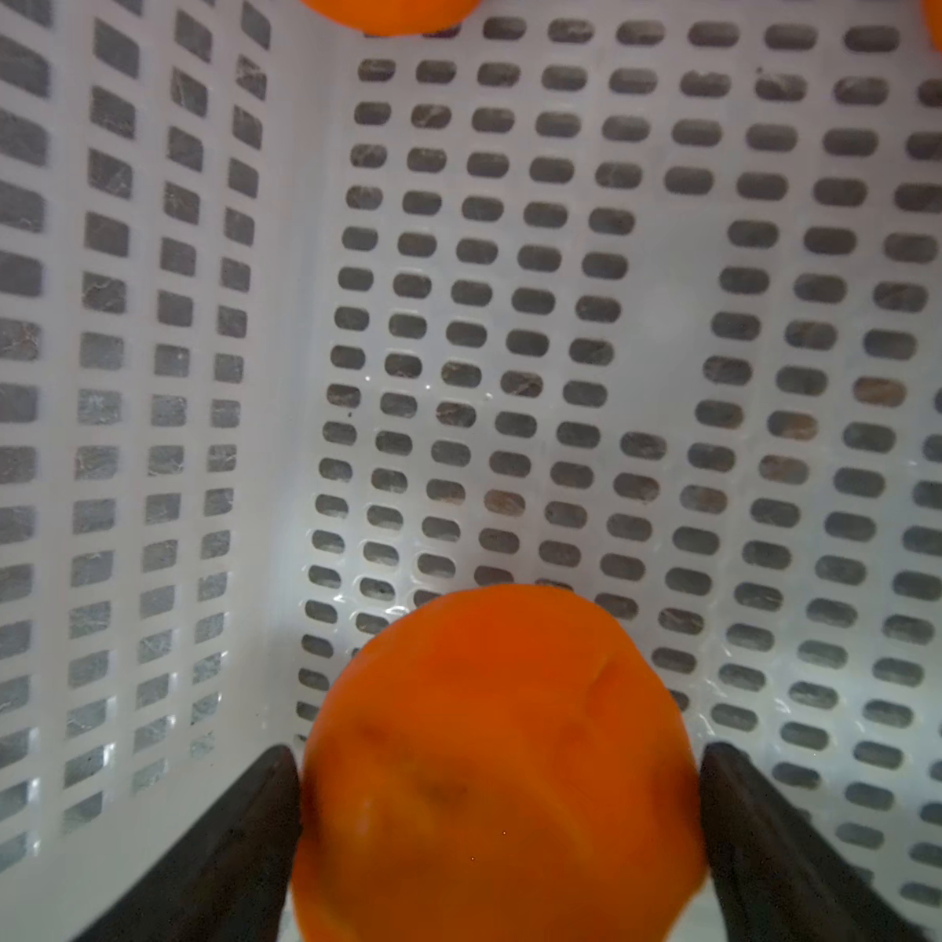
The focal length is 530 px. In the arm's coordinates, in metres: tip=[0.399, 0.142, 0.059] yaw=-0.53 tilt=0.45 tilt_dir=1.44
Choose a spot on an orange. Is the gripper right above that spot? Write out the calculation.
Orange: at (499, 767)
Spot straight below the gripper: (506, 769)
Offset right in the image ≈ 0.002 m
Offset up in the image ≈ 0.009 m
Image right, in the arm's axes = (cos(yaw), sin(yaw)) = (cos(-0.53), sin(-0.53)) = (0.863, -0.506)
Image up, in the arm's axes = (-sin(yaw), cos(yaw)) = (0.506, 0.863)
Move = offset right × image right + offset up × image up = 0.002 × (0.863, -0.506) + 0.009 × (0.506, 0.863) = (0.006, 0.007) m
Target = tip + move = (0.399, 0.142) + (0.006, 0.007) = (0.405, 0.149) m
Length of the move = √(0.006² + 0.007²) = 0.009 m
Lined up (within 0.02 m)? 0.009 < 0.02, so yes
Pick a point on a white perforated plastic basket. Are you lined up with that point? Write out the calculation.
White perforated plastic basket: at (264, 325)
Spot straight below the gripper: (506, 769)
Offset right in the image ≈ -0.073 m
Offset up in the image ≈ 0.083 m
Image right, in the arm's axes = (cos(yaw), sin(yaw)) = (cos(-0.53), sin(-0.53)) = (0.863, -0.506)
Image up, in the arm's axes = (-sin(yaw), cos(yaw)) = (0.506, 0.863)
Move = offset right × image right + offset up × image up = -0.073 × (0.863, -0.506) + 0.083 × (0.506, 0.863) = (-0.021, 0.109) m
Target = tip + move = (0.399, 0.142) + (-0.021, 0.109) = (0.378, 0.251) m
Length of the move = √((-0.021)² + 0.109²) = 0.111 m
Lined up (within 0.02 m)? 0.111 ≥ 0.02, so no
